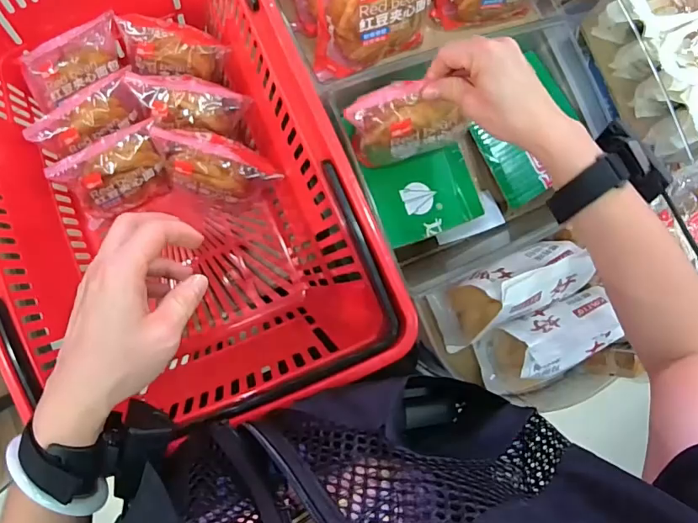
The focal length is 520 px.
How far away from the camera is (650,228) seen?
0.309 meters

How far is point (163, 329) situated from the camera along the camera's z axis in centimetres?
28.0

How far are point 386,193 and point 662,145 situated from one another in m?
0.305

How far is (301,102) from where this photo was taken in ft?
1.290

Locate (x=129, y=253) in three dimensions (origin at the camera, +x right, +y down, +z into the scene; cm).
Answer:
(-12.5, -0.2, 28.0)

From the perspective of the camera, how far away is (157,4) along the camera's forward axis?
0.511 m

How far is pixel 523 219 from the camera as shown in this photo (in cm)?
56.5

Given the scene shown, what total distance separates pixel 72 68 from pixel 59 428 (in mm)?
426

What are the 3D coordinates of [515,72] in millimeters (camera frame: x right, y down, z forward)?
(125, -136, 351)

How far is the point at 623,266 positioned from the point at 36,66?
59.6cm

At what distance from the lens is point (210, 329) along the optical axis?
0.609 metres

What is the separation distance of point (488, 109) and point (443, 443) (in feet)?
0.792

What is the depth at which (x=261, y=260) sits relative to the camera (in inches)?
24.72

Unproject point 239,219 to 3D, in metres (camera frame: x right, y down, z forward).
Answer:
(-0.132, -0.049, 0.617)

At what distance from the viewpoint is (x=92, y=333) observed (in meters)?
0.257

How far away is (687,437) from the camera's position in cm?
25.5

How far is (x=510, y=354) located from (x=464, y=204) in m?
0.168
